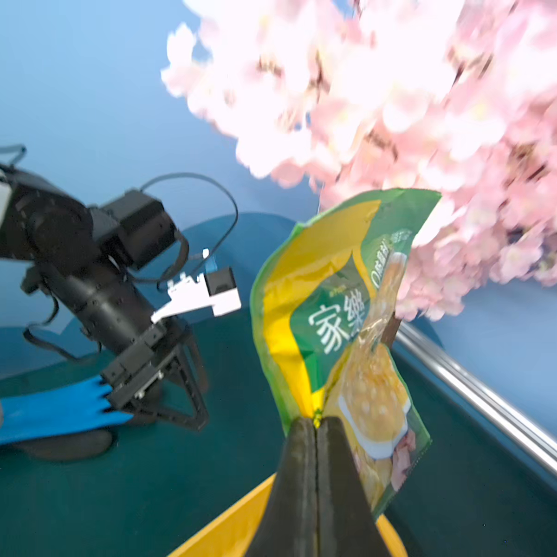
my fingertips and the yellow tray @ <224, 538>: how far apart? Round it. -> about 13 inches
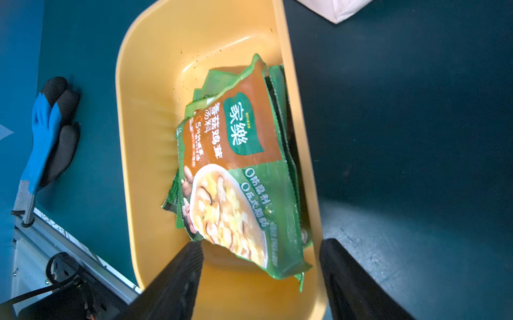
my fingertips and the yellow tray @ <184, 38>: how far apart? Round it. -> about 8 inches
